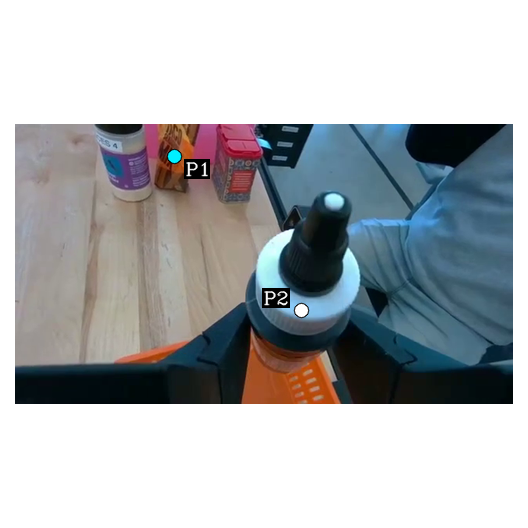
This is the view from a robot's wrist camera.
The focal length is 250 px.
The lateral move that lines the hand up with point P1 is 121 millimetres left.
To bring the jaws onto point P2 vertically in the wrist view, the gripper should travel 20 millimetres up.
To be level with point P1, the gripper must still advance 231 millimetres.
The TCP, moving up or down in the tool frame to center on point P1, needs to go 77 millimetres up.
